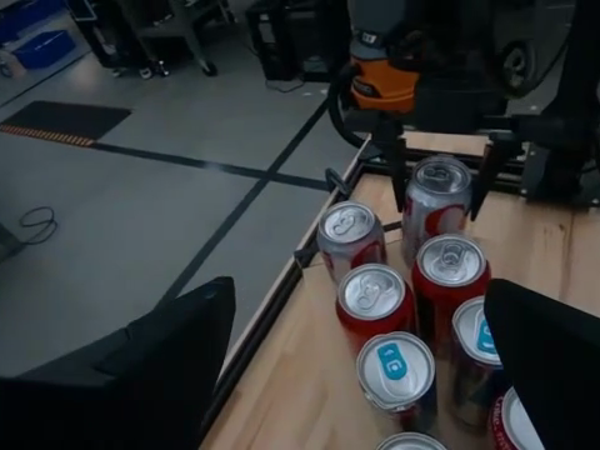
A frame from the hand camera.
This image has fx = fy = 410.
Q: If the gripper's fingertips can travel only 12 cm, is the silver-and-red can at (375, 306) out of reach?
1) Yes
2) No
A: 1)
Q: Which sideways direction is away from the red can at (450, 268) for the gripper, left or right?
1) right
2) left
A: 2)
